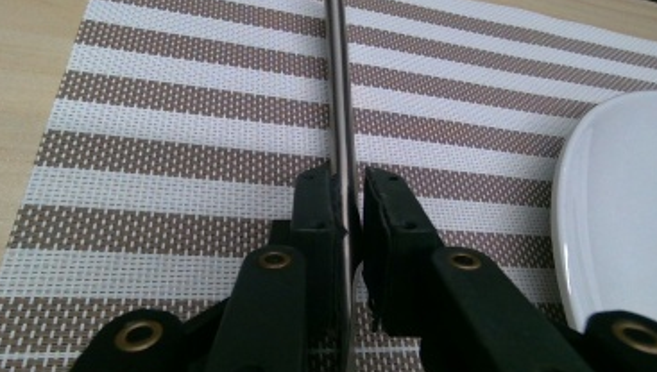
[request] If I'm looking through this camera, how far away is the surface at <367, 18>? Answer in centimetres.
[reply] around 16.6 centimetres
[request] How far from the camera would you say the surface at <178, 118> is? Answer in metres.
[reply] around 0.117 metres
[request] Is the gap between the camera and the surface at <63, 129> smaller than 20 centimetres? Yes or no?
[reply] yes
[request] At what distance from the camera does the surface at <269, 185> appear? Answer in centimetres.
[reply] around 11.5 centimetres
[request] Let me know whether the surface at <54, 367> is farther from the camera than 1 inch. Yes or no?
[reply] yes
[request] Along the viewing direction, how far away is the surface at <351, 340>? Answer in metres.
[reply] around 0.085 metres
